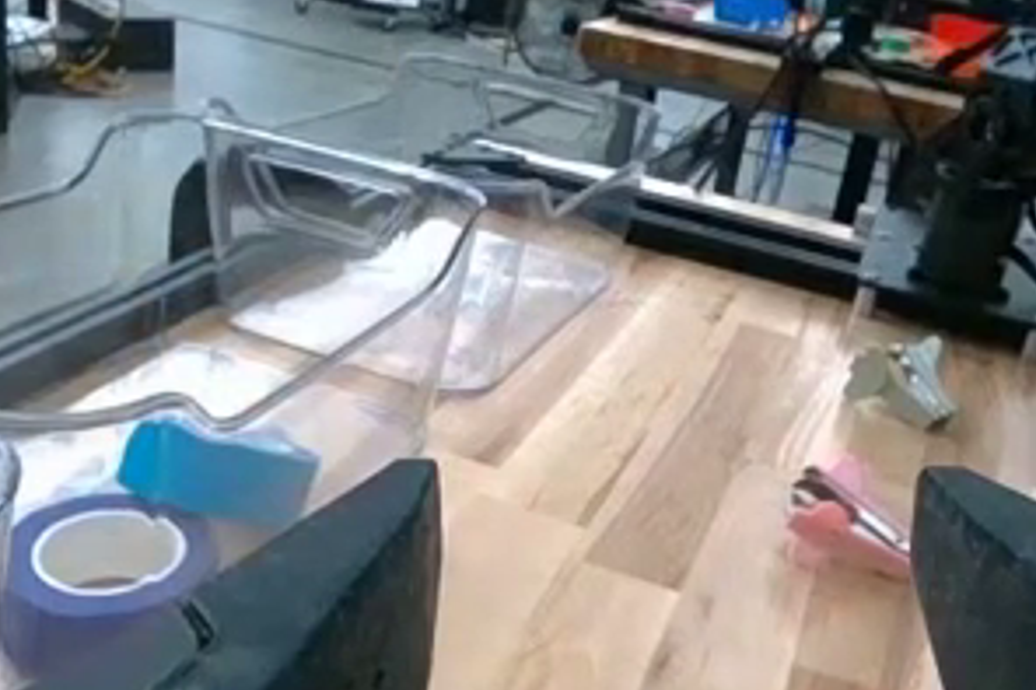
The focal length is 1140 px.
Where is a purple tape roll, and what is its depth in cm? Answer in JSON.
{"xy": [110, 558], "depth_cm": 33.5}
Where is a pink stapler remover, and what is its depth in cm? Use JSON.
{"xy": [841, 527], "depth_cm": 45.9}
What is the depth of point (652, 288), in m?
0.714
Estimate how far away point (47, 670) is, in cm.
31.6
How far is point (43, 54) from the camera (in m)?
4.074
